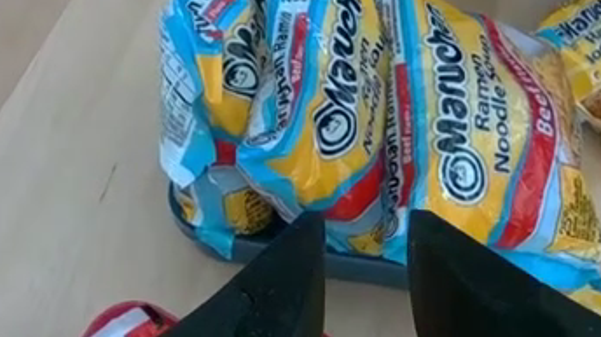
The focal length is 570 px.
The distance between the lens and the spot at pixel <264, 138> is 18.8 centimetres.
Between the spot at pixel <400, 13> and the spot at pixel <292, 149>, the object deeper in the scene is the spot at pixel <400, 13>.
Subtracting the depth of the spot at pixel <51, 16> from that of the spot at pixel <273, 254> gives -27.1 centimetres.
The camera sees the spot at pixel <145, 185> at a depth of 32.1 centimetres.
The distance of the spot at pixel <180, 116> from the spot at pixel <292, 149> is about 5.4 centimetres.
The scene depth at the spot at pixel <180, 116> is 21.7 centimetres.
